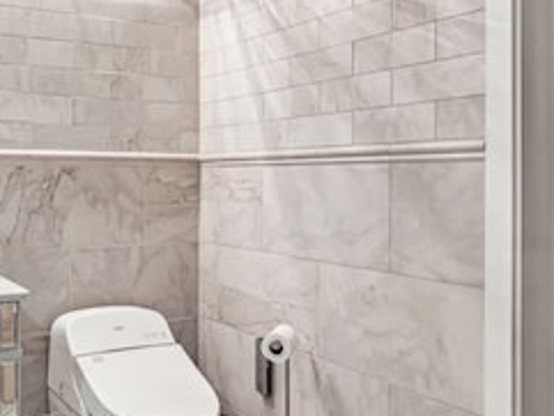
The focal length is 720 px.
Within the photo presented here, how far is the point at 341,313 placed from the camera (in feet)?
7.45

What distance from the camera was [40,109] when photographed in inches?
102

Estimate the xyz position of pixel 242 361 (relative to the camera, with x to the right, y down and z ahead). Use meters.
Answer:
(-0.14, 0.56, 2.72)

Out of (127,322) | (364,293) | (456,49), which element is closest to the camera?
(456,49)

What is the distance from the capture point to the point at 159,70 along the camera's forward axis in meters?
2.87

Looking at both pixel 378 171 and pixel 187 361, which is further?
pixel 187 361

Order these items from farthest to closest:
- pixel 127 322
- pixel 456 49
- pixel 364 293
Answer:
1. pixel 127 322
2. pixel 364 293
3. pixel 456 49

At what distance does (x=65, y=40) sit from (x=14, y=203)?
65cm

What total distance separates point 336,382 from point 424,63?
3.27ft

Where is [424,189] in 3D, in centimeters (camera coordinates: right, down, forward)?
(38, -5, 197)

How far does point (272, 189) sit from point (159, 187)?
1.80ft

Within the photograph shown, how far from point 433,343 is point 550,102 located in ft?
2.22

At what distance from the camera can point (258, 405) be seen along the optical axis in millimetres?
2659

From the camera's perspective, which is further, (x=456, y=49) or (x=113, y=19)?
(x=113, y=19)

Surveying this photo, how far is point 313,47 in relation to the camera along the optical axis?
7.71ft

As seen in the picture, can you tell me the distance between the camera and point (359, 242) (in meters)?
2.20

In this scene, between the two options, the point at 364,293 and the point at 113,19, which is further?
the point at 113,19

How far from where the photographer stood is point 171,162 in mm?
2891

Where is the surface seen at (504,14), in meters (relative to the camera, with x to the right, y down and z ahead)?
(0.50, -0.44, 1.68)

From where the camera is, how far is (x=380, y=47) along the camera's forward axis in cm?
209

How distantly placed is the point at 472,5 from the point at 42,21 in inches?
61.6

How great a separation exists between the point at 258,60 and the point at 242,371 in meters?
1.14

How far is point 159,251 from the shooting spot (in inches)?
113
